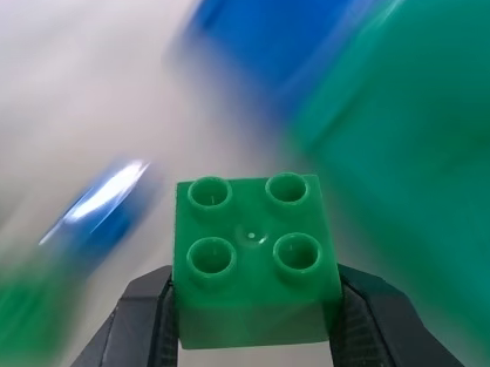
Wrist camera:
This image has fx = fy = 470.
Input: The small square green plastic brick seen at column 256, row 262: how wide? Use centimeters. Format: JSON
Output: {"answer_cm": 3.1}
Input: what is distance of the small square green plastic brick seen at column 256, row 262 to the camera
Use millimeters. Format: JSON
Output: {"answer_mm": 89}
